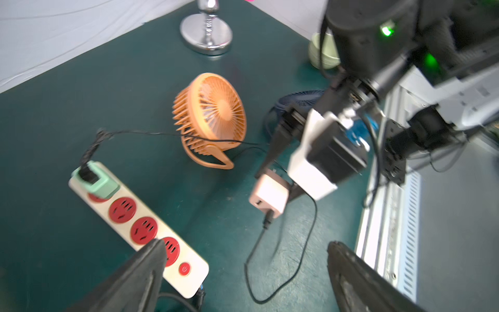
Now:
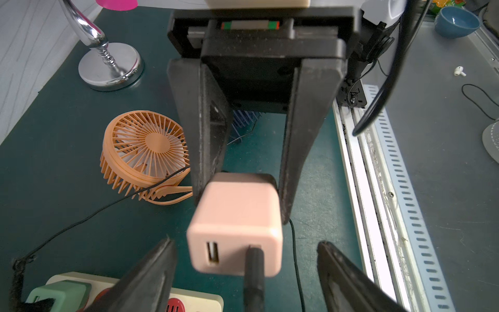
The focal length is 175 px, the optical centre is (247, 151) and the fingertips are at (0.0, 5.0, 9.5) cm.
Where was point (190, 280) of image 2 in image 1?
[189, 234]
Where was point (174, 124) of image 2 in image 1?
[239, 104]
